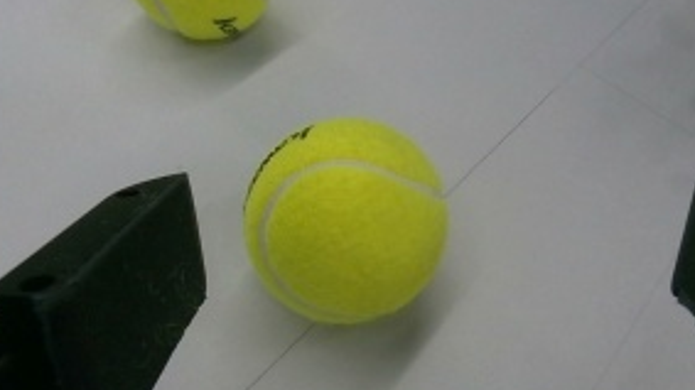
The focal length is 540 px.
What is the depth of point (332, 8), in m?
0.28
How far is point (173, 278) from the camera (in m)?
0.09
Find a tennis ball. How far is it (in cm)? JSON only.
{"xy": [345, 219], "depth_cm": 14.6}
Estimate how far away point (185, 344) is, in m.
0.18
